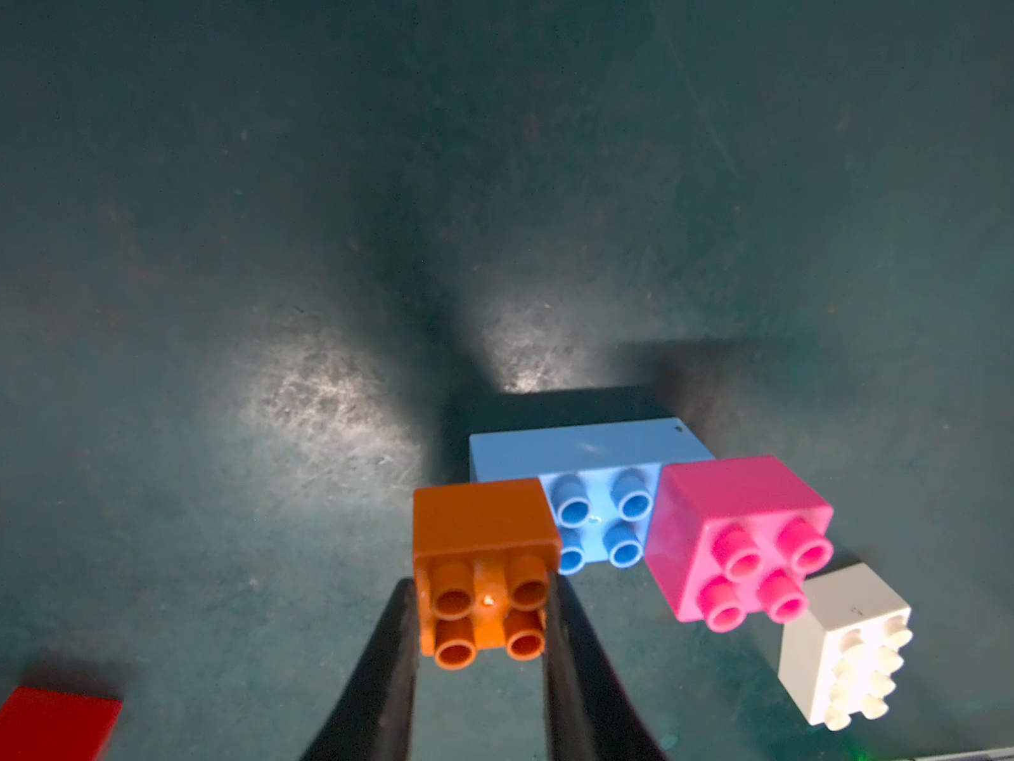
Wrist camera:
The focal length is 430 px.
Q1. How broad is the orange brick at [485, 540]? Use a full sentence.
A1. The physical width of the orange brick at [485, 540] comes out to 28 mm.

